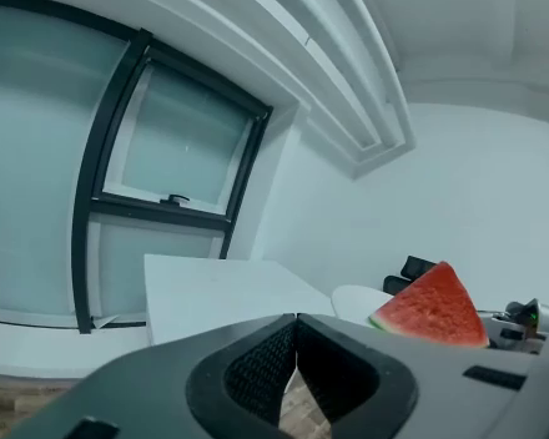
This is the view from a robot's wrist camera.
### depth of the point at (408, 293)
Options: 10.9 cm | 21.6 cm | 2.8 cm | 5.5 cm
10.9 cm

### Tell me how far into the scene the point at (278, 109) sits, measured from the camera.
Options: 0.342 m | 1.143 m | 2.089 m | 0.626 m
1.143 m

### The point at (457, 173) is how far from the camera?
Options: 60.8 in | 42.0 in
42.0 in

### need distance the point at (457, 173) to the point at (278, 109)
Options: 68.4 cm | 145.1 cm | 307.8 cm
145.1 cm

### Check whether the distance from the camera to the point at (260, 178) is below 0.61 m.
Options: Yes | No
No

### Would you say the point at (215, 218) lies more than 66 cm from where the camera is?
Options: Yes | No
Yes

